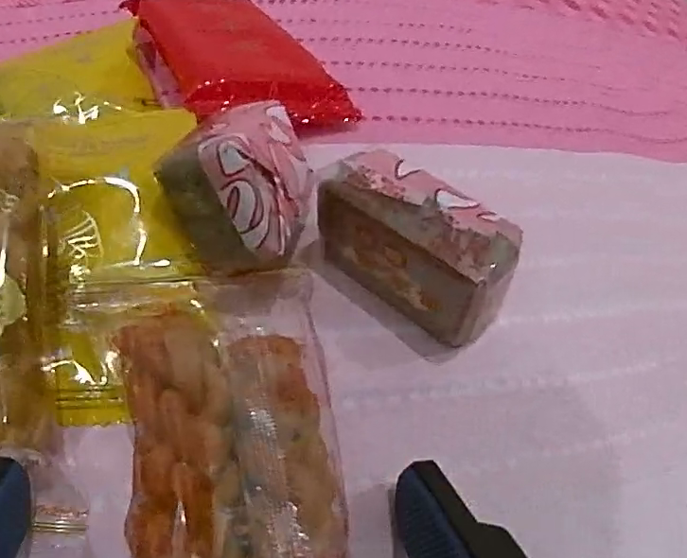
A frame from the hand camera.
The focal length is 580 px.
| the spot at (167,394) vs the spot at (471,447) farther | spot at (471,447) |
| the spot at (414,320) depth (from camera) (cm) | 15.3 |
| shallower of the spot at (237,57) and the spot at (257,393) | spot at (257,393) |
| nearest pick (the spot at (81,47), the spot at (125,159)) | spot at (125,159) |
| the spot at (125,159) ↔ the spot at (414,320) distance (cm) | 8.9 |
